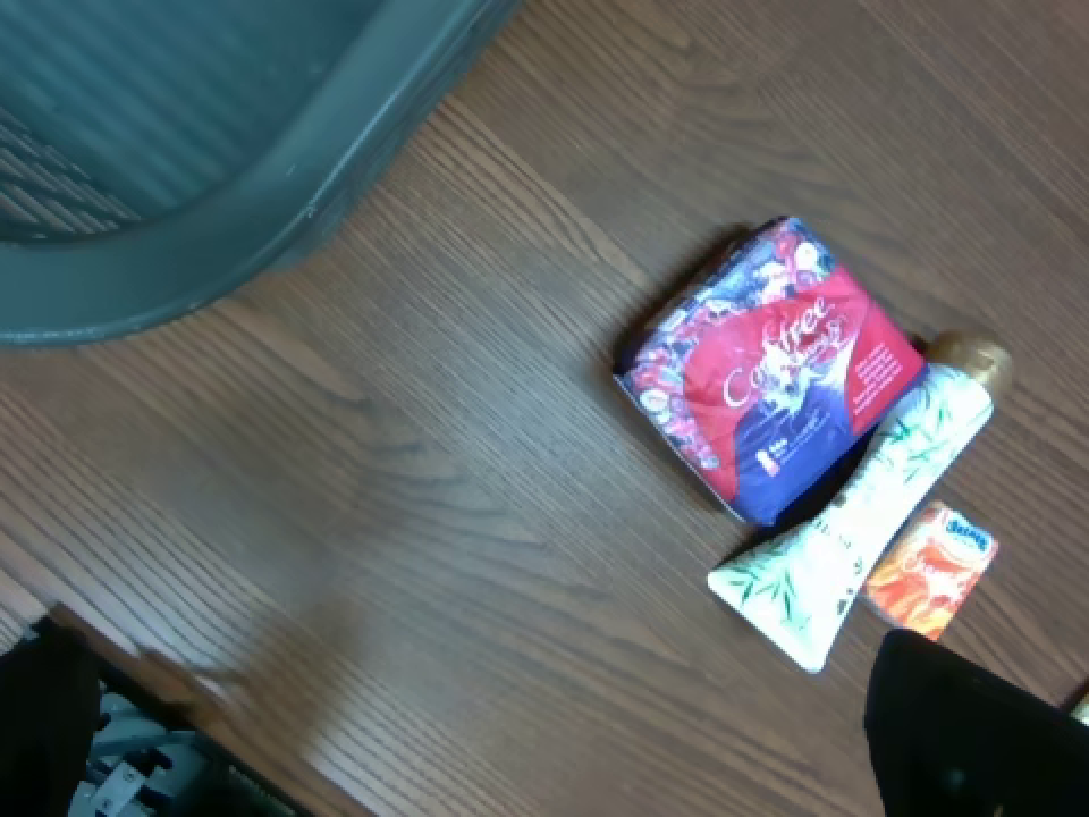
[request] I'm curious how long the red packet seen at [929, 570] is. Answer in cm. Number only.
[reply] 7.5
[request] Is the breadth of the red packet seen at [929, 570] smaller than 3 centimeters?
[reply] No.
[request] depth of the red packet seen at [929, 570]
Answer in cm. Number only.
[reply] 42.7
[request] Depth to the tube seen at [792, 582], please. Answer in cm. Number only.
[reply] 40.4
